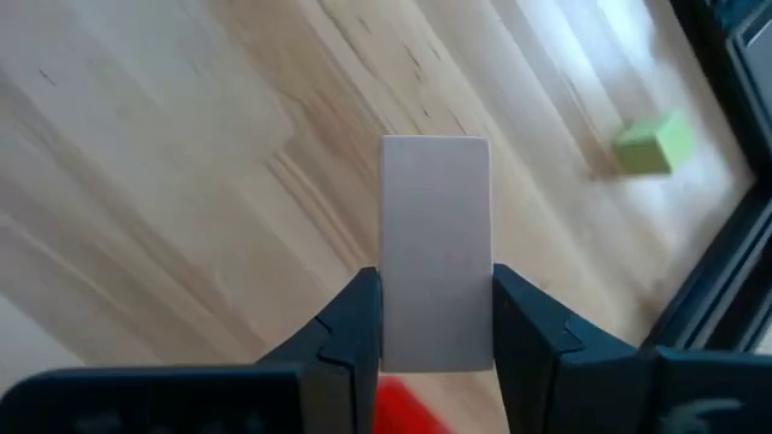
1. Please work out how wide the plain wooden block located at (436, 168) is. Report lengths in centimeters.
2.8 centimeters
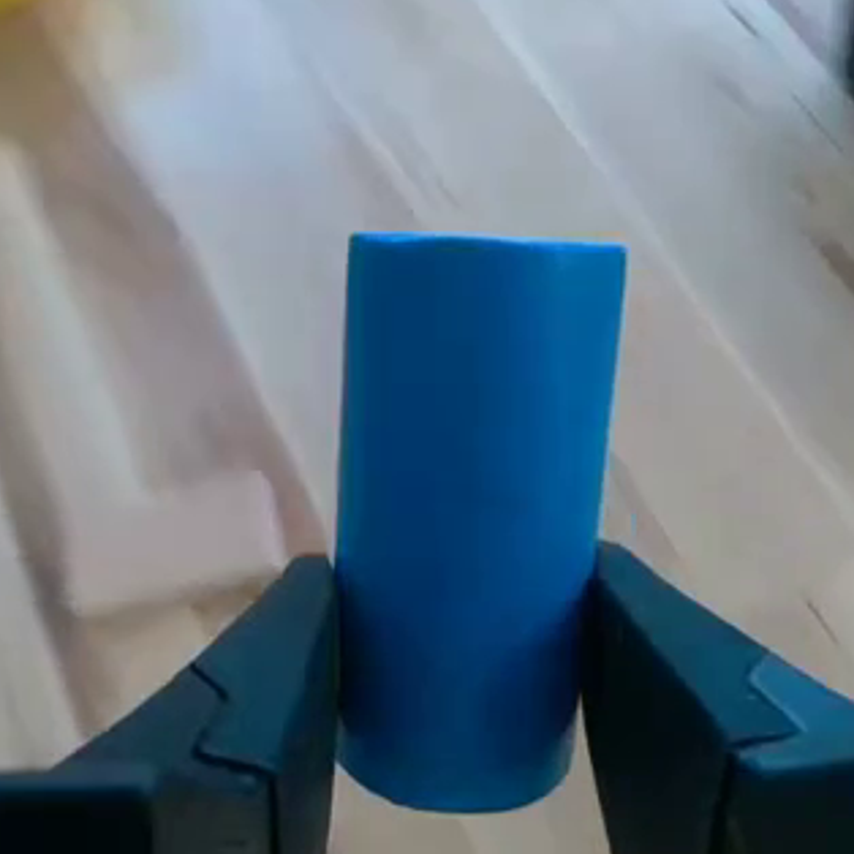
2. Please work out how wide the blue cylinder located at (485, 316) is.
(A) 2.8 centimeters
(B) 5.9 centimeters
A
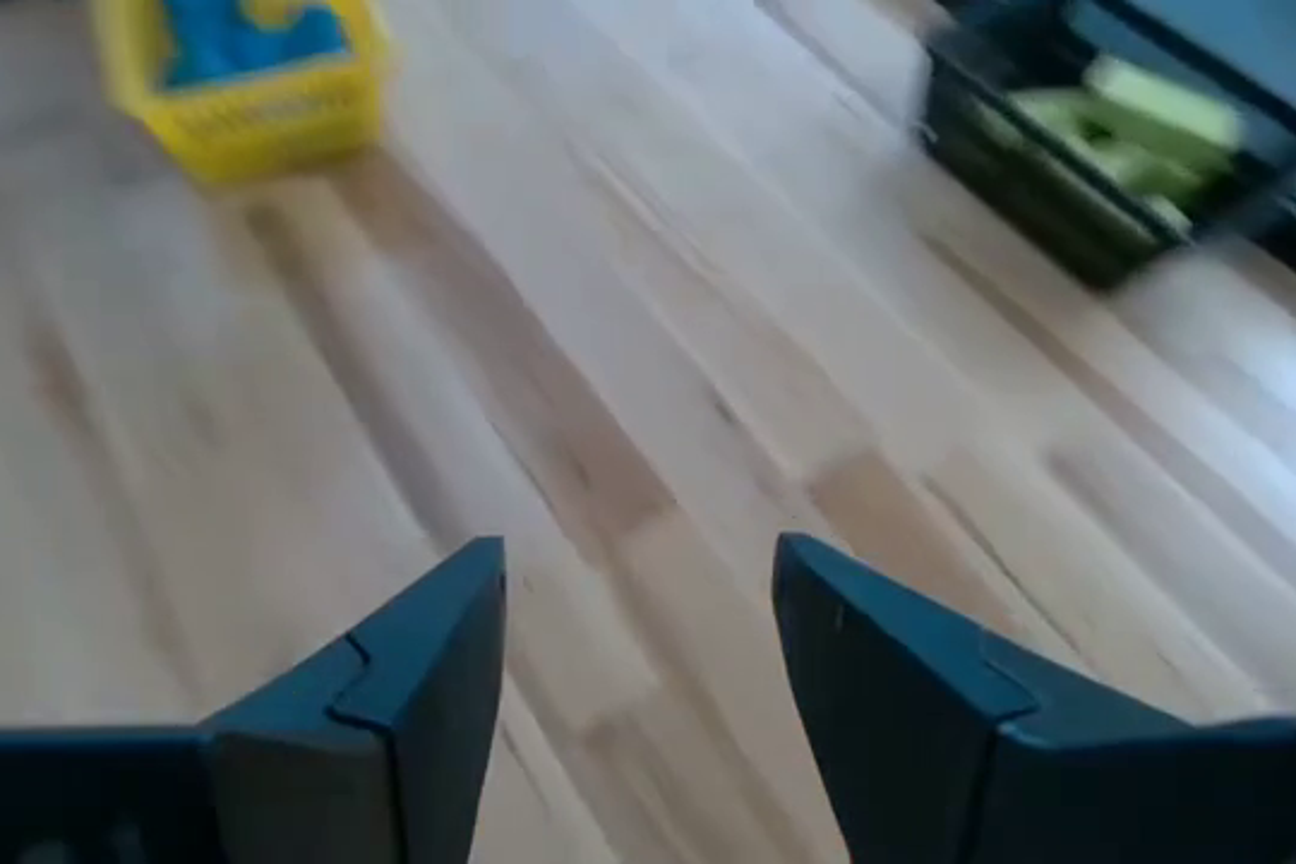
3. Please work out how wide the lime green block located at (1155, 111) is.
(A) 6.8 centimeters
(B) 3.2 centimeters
B
